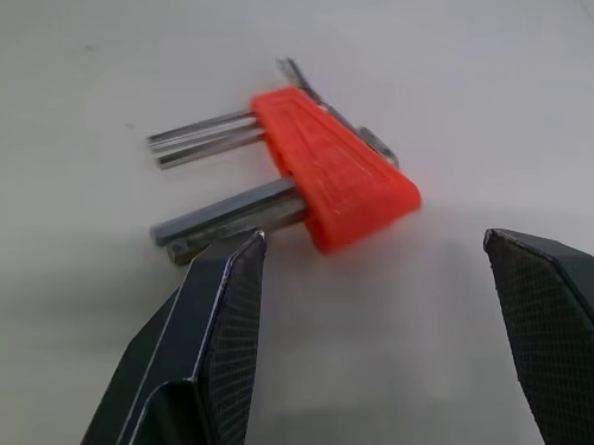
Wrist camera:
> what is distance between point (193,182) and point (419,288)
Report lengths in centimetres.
6.5 centimetres.
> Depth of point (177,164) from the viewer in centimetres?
13.0 centimetres.
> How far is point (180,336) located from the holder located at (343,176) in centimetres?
6.8 centimetres.
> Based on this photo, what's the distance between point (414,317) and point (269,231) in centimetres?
4.1 centimetres.
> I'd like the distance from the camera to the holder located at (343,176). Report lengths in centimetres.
12.0 centimetres.
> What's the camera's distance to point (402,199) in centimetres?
12.1 centimetres.
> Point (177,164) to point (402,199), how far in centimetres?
6.1 centimetres.
